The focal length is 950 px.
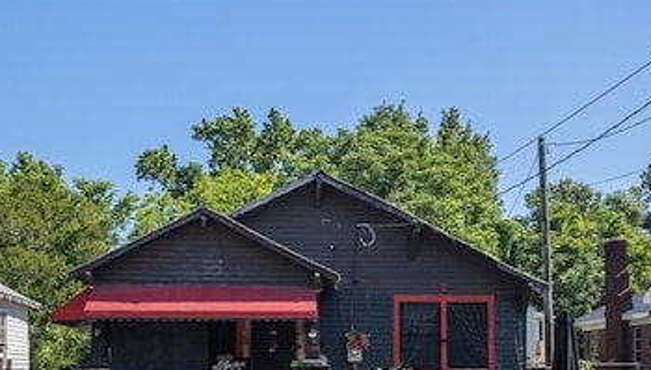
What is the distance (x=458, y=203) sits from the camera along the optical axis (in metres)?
40.2

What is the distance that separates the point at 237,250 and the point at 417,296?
14.4ft

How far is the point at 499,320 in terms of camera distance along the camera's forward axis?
21379 mm

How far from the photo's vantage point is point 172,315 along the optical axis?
59.7ft

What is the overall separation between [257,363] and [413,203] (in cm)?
1727

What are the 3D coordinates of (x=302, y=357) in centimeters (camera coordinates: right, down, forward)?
(-48, 357, 1947)

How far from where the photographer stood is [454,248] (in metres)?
21.6

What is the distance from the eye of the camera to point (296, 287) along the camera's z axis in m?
19.9

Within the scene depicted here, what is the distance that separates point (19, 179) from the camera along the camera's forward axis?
47355mm

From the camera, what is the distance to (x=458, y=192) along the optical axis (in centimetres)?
4227

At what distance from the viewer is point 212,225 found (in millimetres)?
19889

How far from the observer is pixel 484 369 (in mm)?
21081

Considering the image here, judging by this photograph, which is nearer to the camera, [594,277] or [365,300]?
[365,300]

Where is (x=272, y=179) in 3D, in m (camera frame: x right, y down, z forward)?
(-2.77, -0.28, 49.57)

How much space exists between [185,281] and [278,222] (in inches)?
133

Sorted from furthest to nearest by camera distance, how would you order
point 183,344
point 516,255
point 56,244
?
point 516,255
point 56,244
point 183,344

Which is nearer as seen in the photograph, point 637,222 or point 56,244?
point 56,244

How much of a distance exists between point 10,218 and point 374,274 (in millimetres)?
17535

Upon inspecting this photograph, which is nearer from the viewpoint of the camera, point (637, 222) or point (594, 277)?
point (594, 277)

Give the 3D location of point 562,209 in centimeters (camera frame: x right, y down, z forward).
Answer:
(1274, 132, 5141)

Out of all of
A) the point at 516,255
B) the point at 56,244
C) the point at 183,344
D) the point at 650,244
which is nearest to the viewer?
the point at 183,344

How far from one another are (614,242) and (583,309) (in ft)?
63.1

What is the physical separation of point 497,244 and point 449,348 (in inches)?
855
